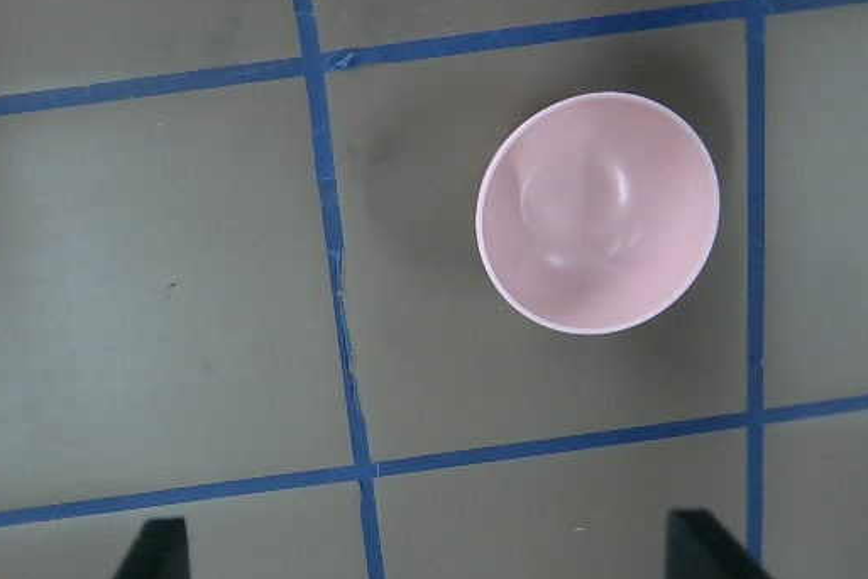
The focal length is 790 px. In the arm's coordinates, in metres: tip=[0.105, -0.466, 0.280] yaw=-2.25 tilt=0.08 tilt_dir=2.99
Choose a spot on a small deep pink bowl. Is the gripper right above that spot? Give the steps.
Small deep pink bowl: pixel (599, 204)
Spot straight below the gripper: (368, 267)
Gap right in the image ≈ 0.129 m
Gap up in the image ≈ 0.032 m
Image right, in the arm's axes = (cos(yaw), sin(yaw)) = (cos(-2.25), sin(-2.25)) = (-0.628, -0.778)
Image up, in the arm's axes = (-sin(yaw), cos(yaw)) = (0.778, -0.628)
Move = gap right × image right + gap up × image up = 0.129 × (-0.628, -0.778) + 0.032 × (0.778, -0.628) = (-0.056, -0.120) m
Goal = tip + move = (0.105, -0.466) + (-0.056, -0.120) = (0.049, -0.586) m
Length of the move = √((-0.056)² + (-0.120)²) = 0.132 m
Lined up (within 0.02 m)? 0.132 ≥ 0.02, so no
